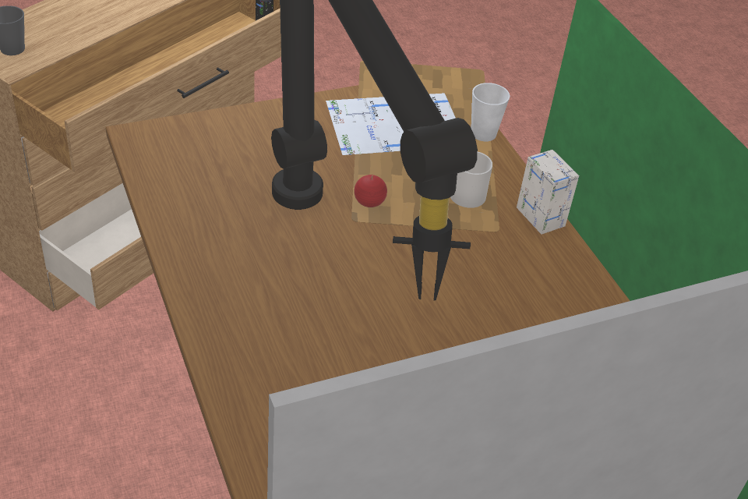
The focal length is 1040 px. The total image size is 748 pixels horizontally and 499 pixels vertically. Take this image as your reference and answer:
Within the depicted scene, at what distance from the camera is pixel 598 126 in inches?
105.79

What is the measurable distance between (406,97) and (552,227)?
709 millimetres

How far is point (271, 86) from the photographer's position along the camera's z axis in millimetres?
4128

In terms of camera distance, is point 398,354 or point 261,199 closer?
point 398,354

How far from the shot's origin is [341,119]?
96.70 inches

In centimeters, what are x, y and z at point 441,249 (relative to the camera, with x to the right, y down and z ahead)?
(10.9, -0.1, 168.2)

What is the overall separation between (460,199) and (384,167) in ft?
0.659

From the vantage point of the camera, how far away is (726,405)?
163.5cm

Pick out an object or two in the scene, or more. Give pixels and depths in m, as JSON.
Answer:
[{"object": "cup", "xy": [488, 110], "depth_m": 2.365}, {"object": "box", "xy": [547, 191], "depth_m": 2.153}]

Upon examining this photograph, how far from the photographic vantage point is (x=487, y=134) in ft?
7.947

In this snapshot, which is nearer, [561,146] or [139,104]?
[139,104]

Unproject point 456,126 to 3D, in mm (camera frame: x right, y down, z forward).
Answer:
(126, -187, 1591)

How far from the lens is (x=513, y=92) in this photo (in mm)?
4234

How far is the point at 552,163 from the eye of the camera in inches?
85.39

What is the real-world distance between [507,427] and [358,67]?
3.026m

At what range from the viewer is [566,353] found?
4.440ft

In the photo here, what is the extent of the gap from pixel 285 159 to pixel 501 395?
35.97 inches

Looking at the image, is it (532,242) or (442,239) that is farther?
(532,242)
